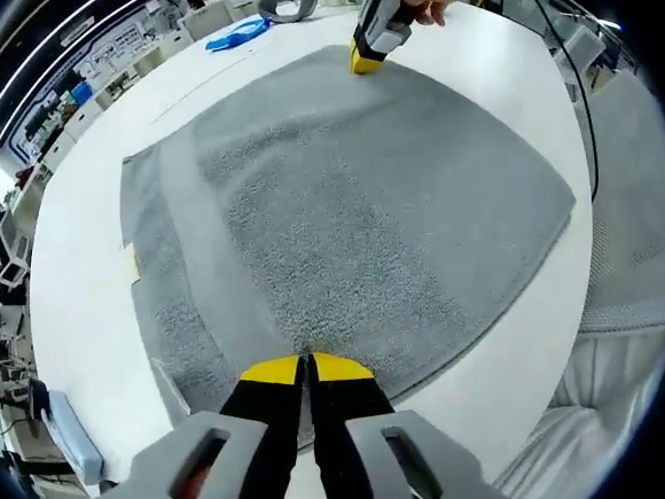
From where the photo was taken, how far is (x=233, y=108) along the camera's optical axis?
0.228 meters

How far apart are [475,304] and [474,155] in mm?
120

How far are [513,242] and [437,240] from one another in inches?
2.36

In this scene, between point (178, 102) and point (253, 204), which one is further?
point (178, 102)

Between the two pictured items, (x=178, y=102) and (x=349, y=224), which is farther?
(x=178, y=102)

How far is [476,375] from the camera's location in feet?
0.350

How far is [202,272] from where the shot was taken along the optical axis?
0.451 ft

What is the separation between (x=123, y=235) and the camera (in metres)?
0.177

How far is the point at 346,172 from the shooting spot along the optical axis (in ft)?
0.528

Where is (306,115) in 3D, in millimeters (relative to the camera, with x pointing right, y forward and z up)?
(-21, 191, 118)

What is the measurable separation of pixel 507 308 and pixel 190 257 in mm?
206

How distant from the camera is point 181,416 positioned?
105 mm

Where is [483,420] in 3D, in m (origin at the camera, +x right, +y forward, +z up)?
(0.090, 0.094, -0.099)

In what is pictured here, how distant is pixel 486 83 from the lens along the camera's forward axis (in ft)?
0.724

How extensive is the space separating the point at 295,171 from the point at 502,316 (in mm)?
170

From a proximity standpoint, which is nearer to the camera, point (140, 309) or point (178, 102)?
point (140, 309)

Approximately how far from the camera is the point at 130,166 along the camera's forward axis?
227mm
